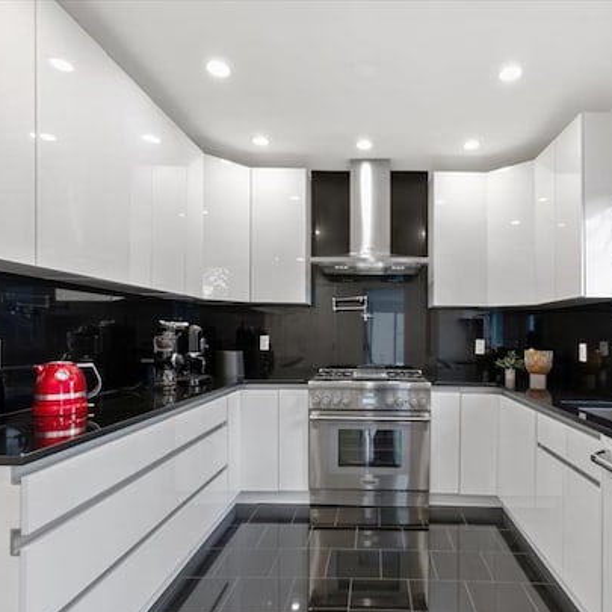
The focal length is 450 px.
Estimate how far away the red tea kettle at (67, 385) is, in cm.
166.8
